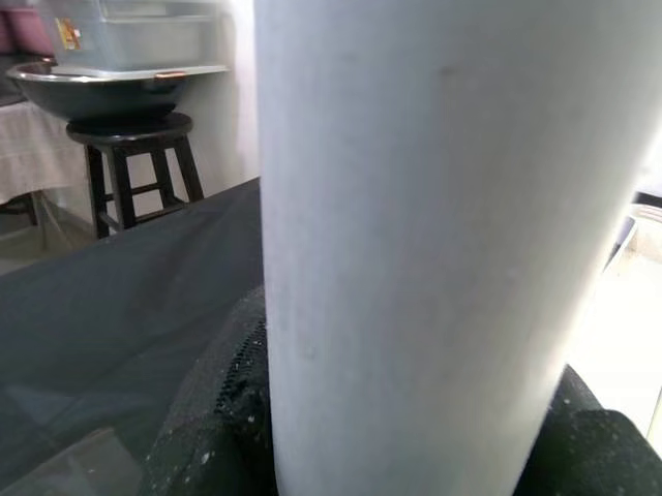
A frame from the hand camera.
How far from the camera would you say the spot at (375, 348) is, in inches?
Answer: around 2 inches
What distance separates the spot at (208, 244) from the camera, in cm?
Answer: around 39 centimetres
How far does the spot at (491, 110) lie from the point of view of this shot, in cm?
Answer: around 4 centimetres
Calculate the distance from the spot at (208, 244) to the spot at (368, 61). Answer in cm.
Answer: around 37 centimetres
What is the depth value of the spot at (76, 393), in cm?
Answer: around 25 centimetres
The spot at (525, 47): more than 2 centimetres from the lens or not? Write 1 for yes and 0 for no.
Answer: 1
